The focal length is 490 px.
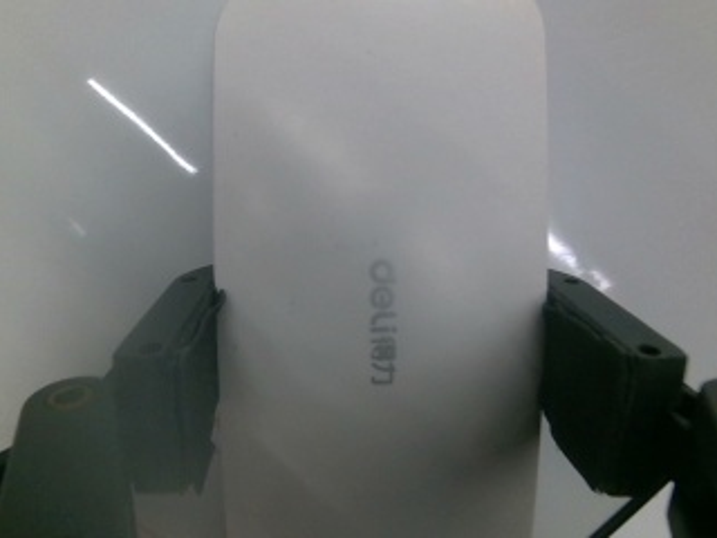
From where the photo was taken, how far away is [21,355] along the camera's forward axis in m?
0.113

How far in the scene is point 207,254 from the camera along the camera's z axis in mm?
114

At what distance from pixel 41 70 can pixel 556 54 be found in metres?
0.120

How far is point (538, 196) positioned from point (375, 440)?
53 mm

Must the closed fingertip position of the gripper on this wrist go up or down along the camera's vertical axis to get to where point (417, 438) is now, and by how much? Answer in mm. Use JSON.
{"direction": "down", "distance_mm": 22}

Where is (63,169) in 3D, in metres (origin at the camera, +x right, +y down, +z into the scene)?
(-0.070, -0.024, 0.111)

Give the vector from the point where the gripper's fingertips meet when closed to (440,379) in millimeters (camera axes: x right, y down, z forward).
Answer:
(13, 11, -25)

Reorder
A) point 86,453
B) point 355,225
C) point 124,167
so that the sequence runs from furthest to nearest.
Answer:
point 124,167 > point 355,225 > point 86,453

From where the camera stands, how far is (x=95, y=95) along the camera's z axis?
0.361 feet

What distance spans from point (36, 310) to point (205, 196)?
0.050m

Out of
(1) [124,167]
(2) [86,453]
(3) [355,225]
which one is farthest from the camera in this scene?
(1) [124,167]

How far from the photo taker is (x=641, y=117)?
0.116m

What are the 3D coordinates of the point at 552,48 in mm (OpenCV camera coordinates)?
(44, -50, 114)

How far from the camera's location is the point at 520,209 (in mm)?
88

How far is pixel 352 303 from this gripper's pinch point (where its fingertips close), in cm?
2.7

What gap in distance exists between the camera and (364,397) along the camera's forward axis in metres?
0.087

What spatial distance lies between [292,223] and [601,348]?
2.10 inches

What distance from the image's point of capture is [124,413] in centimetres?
6.6

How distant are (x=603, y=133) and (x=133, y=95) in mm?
110

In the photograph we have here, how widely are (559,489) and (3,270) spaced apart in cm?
14.6

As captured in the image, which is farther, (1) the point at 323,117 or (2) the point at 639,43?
(2) the point at 639,43

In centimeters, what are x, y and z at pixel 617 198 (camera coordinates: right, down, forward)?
(6.0, -1.6, 11.7)

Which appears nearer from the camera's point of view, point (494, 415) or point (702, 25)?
point (494, 415)

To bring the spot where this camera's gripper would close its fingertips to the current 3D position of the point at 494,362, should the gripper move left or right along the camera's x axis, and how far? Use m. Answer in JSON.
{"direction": "right", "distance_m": 0.023}

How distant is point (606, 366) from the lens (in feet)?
0.242

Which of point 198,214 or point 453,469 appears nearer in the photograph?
point 453,469

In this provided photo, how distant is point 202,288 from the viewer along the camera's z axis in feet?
0.278
